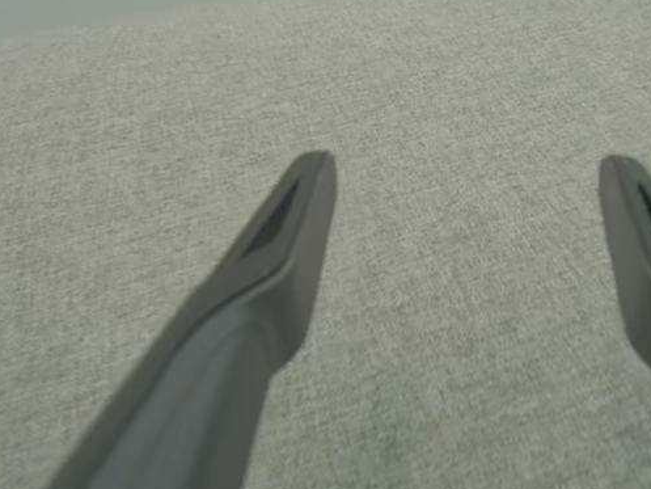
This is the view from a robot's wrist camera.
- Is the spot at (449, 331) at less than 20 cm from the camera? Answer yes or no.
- yes
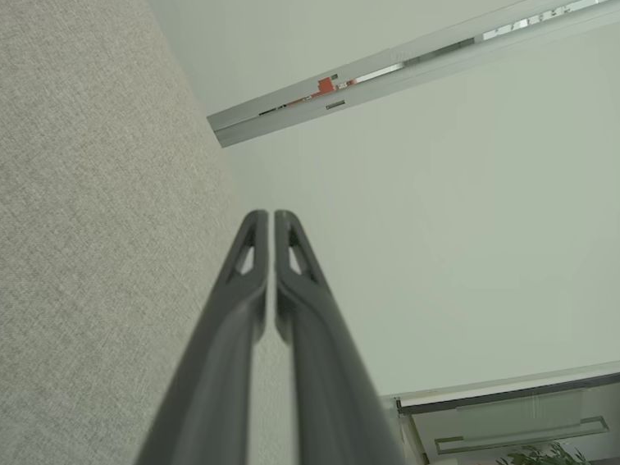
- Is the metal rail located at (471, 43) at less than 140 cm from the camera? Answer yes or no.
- yes
